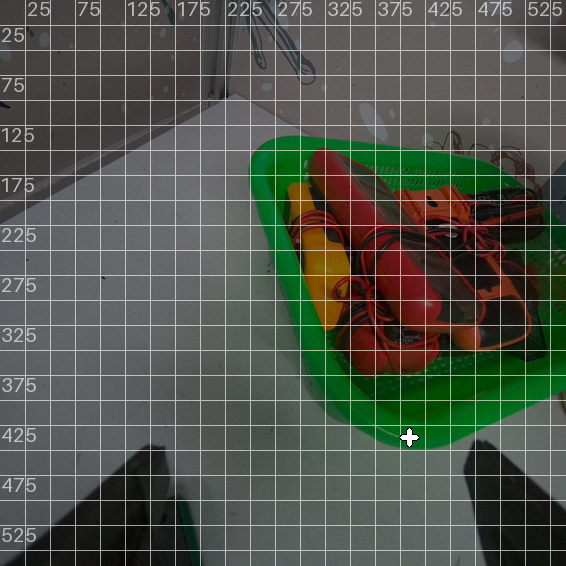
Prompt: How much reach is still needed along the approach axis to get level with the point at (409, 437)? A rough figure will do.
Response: 2 in

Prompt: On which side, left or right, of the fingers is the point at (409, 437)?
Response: right

